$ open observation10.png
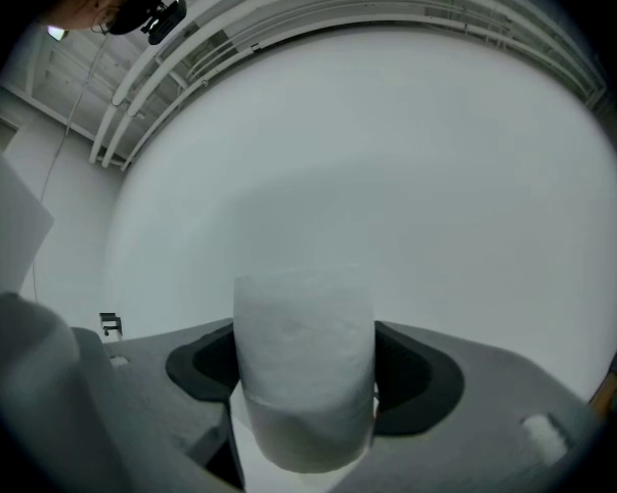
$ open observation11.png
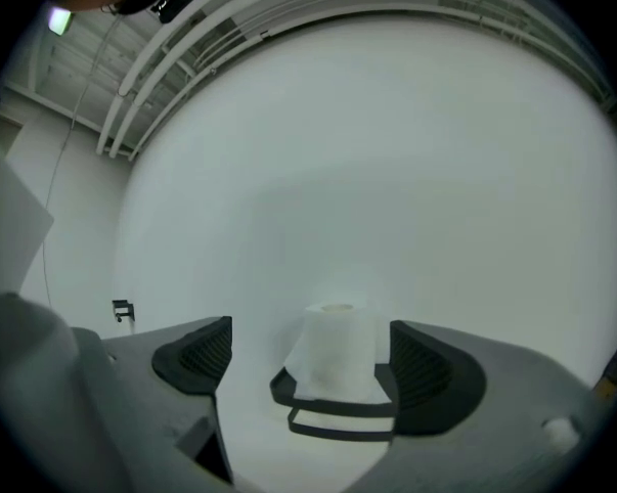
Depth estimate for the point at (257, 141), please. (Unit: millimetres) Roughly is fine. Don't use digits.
three hundred thirty-six millimetres
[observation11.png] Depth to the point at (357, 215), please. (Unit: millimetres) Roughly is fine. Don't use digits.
two hundred forty millimetres
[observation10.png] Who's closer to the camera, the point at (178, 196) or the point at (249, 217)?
the point at (249, 217)
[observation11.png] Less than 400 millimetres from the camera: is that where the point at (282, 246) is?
yes
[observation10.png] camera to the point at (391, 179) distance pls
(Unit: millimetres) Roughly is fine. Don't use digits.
two hundred fifteen millimetres
